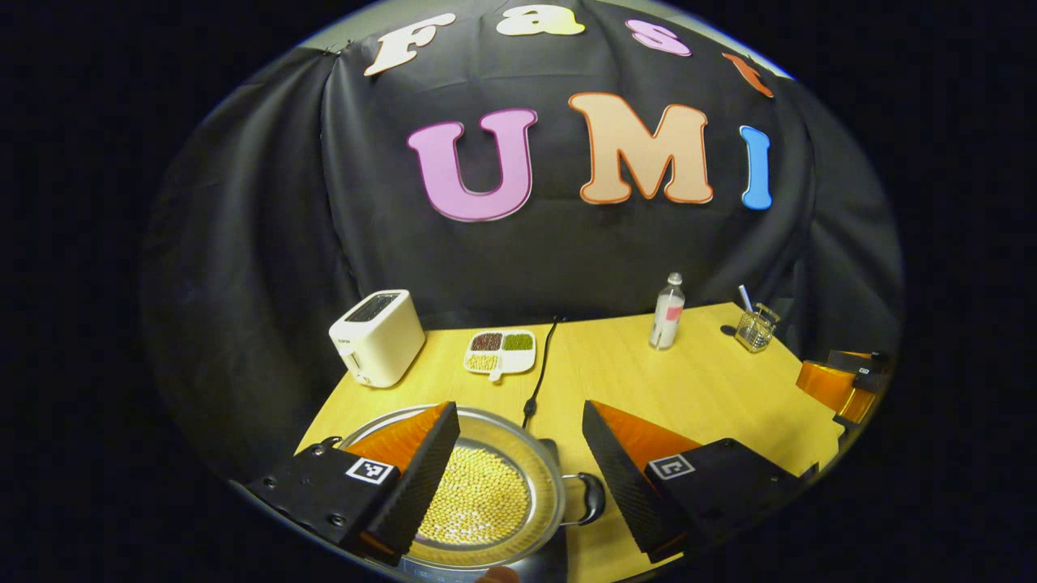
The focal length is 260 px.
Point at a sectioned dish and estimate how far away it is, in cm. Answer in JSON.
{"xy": [500, 352], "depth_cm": 55.8}
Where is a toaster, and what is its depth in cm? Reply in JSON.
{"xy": [377, 336], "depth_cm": 43.6}
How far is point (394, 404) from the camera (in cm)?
42.8
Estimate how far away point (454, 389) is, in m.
0.469
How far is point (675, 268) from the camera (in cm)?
61.1
